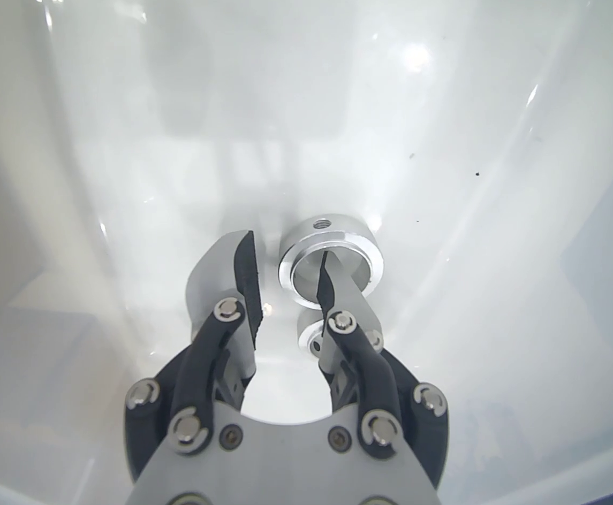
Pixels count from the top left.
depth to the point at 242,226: 11.8 centimetres.
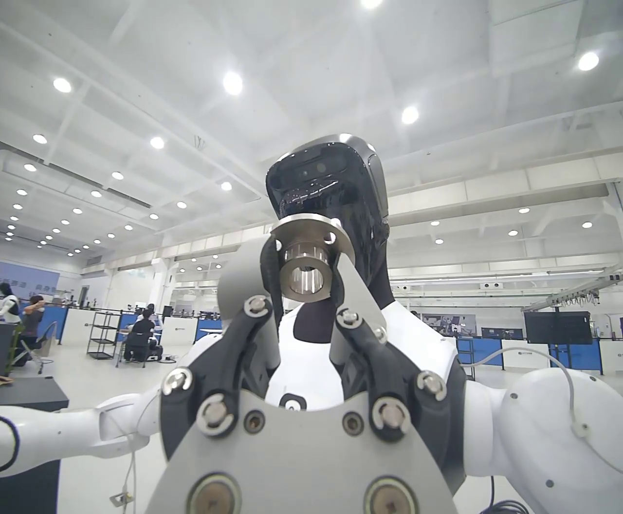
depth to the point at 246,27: 322.2 centimetres.
